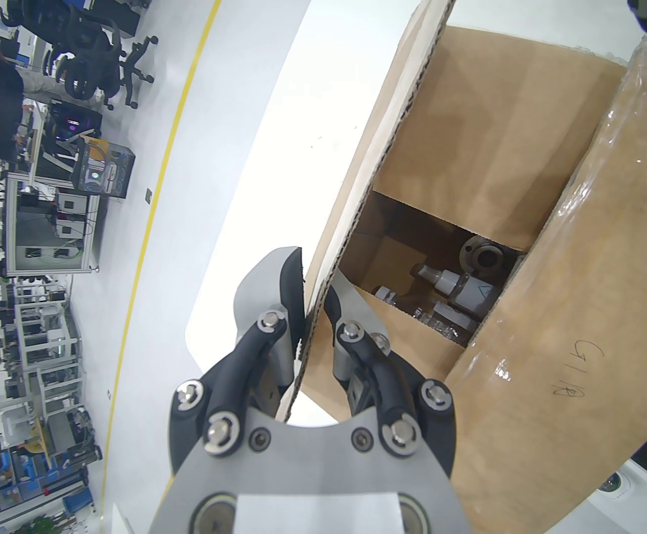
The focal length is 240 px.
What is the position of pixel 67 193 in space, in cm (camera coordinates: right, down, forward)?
(-264.0, -81.0, 239.7)

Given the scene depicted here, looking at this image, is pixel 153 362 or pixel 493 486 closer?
pixel 493 486

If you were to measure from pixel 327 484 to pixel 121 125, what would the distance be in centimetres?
359.4

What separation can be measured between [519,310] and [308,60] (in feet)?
1.654

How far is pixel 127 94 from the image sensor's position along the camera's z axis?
85.76 inches

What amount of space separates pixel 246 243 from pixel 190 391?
47.4 centimetres

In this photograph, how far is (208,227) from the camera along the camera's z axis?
64.46 inches

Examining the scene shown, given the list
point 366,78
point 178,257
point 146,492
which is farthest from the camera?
point 146,492

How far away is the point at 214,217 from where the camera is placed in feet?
5.240

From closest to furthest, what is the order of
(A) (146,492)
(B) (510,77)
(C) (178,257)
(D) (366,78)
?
(B) (510,77) → (D) (366,78) → (C) (178,257) → (A) (146,492)

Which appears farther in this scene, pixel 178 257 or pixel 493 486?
pixel 178 257

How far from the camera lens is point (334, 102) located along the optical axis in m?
0.393

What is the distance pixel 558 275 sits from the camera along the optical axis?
0.118 m

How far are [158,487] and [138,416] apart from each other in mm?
745

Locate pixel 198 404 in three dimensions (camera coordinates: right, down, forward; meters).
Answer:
(-0.033, 0.038, 0.066)

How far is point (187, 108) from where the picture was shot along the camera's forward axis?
5.719ft

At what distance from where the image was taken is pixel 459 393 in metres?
0.145

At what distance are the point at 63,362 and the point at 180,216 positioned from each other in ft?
13.044

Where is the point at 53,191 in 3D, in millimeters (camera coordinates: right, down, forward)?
(-2928, -867, 2484)

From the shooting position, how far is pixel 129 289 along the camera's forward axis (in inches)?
94.77

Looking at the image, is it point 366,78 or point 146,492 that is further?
point 146,492

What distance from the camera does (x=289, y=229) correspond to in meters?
0.457

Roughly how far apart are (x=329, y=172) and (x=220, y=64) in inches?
69.51
